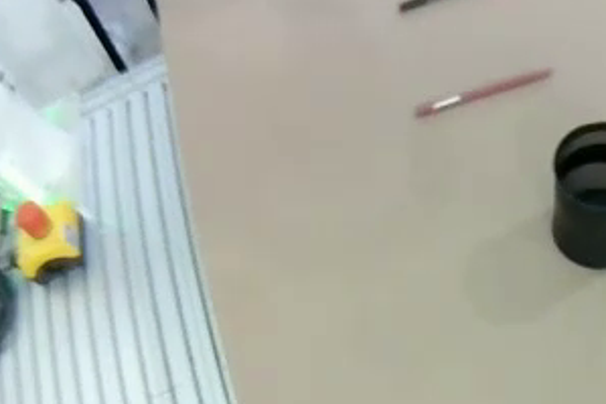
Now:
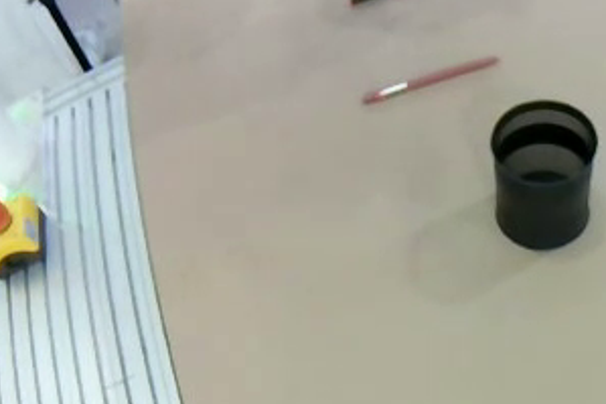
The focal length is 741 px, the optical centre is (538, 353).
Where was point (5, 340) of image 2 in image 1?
[45, 346]
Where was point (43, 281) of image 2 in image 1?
[84, 286]
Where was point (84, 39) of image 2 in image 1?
[113, 34]
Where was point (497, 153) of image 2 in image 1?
[558, 173]
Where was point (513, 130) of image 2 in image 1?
[574, 150]
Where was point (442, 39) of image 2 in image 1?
[493, 49]
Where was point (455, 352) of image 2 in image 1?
[513, 371]
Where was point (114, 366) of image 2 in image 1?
[159, 374]
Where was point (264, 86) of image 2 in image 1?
[312, 94]
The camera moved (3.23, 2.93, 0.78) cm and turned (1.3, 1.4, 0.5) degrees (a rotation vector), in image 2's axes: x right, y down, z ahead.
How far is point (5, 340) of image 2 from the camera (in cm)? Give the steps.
Same point in image 1: (45, 346)
Lens distortion: too large to triangulate
Depth by eye ≈ 73.8 cm
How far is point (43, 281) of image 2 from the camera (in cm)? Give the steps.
Same point in image 1: (84, 286)
Lens distortion: too large to triangulate
Depth by eye ≈ 76.7 cm
